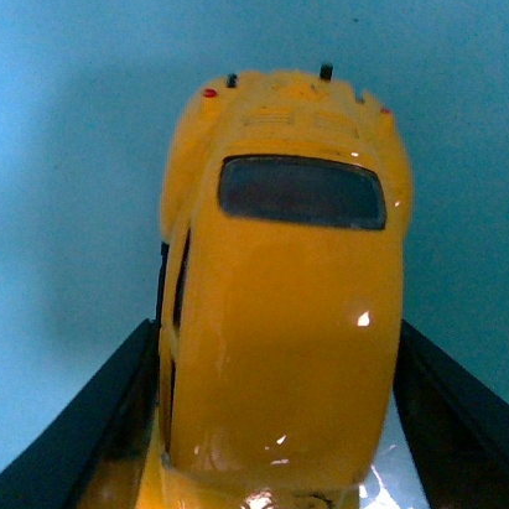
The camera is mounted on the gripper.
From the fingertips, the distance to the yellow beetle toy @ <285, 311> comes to 1 inch.
